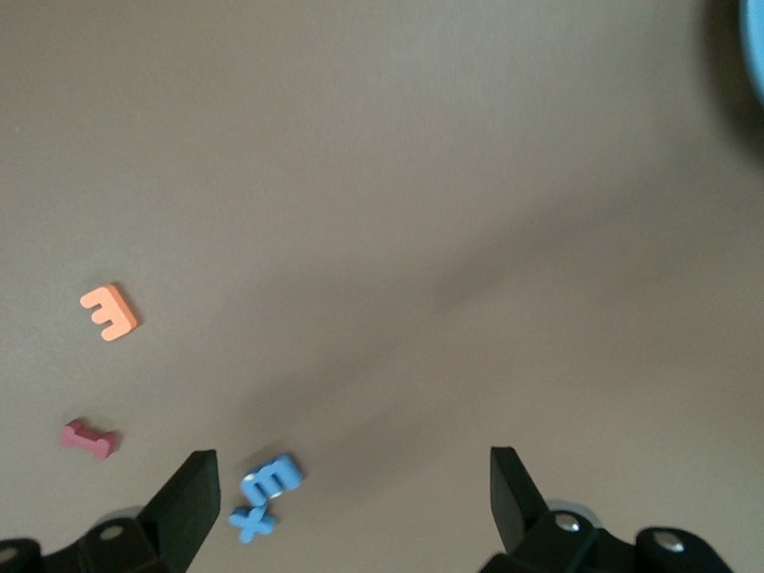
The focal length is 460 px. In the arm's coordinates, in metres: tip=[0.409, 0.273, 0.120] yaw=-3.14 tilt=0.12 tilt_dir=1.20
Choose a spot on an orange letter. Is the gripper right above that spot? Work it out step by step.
Orange letter: pixel (115, 310)
Where the gripper would land: (374, 338)
Gap right in the picture ≈ -0.156 m
Gap up in the picture ≈ 0.019 m
Picture right, in the arm's axes = (cos(yaw), sin(yaw)) = (cos(-3.14), sin(-3.14)) = (-1.000, -0.002)
Picture up, in the arm's axes = (-sin(yaw), cos(yaw)) = (0.002, -1.000)
Move = gap right × picture right + gap up × picture up = -0.156 × (-1.000, -0.002) + 0.019 × (0.002, -1.000) = (0.156, -0.019) m
New position = tip + move = (0.409, 0.273) + (0.156, -0.019) = (0.565, 0.254) m
Distance to move = √(0.156² + (-0.019)²) = 0.157 m
Lined up (within 0.02 m)? 0.157 ≥ 0.02, so no
